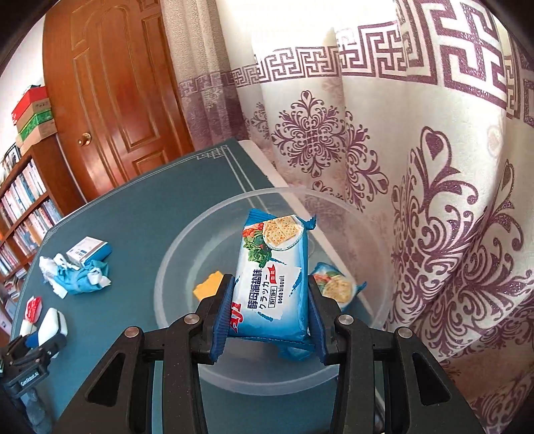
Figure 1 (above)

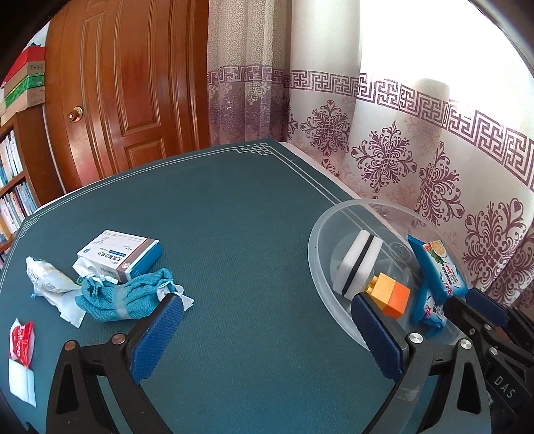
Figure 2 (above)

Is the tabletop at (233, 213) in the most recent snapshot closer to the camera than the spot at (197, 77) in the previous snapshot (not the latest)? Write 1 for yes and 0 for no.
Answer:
1
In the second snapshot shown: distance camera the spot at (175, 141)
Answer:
81.5 cm
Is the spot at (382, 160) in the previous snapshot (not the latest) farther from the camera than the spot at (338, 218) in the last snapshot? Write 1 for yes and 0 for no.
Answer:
0
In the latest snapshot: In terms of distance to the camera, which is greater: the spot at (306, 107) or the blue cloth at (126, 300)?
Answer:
the spot at (306, 107)
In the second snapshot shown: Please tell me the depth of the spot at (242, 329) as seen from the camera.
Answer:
17.0 cm
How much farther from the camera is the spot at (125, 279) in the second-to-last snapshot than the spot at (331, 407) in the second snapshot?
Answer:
11.5 cm
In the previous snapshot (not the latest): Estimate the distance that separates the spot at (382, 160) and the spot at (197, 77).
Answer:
54.0 cm
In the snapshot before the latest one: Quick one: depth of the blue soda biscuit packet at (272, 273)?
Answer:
11.2 cm
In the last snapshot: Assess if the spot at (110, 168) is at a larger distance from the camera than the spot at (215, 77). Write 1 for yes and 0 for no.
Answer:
1
